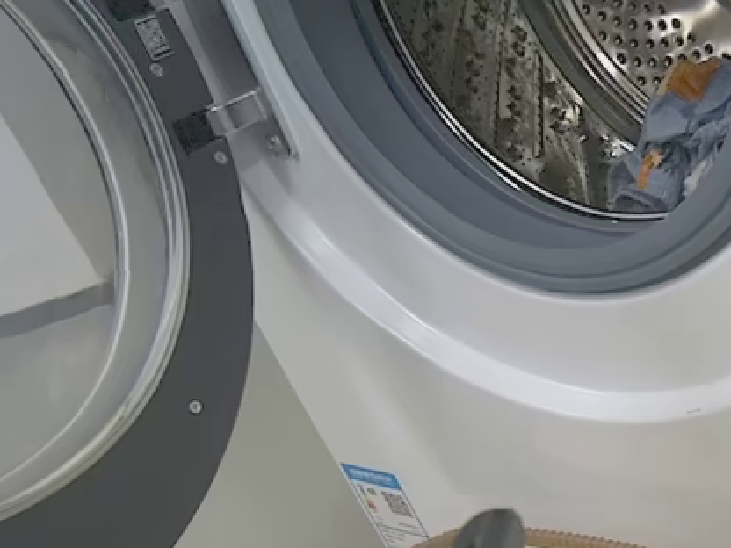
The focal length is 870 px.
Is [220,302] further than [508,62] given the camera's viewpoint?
No

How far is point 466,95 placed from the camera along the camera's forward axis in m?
0.594

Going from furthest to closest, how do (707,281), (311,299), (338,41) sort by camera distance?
(311,299) → (338,41) → (707,281)

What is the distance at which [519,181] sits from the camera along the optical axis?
541 millimetres

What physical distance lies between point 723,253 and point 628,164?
0.549ft

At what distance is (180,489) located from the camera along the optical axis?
55.5 centimetres

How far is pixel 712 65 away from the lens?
1.692 feet

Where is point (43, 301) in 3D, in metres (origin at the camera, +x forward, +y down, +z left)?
(0.517, 0.017, 0.157)

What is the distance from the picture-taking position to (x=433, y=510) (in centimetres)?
65.7

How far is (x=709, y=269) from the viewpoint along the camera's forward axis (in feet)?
1.323

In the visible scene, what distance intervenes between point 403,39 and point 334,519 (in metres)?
0.505

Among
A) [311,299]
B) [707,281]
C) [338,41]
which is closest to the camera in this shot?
[707,281]

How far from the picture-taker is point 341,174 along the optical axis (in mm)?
553

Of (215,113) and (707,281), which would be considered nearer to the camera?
(707,281)

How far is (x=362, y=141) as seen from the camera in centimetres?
52.1

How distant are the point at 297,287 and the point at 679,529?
29.2 centimetres

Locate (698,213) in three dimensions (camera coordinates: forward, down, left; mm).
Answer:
(390, -32, -153)

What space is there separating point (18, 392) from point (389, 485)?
0.266 metres

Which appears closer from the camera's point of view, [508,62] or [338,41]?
[338,41]

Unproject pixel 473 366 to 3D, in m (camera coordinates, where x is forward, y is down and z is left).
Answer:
(0.546, 0.056, -0.065)

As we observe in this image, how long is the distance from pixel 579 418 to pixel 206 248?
23.4 cm

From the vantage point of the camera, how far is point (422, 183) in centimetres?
51.8

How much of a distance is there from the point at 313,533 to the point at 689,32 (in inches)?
22.62
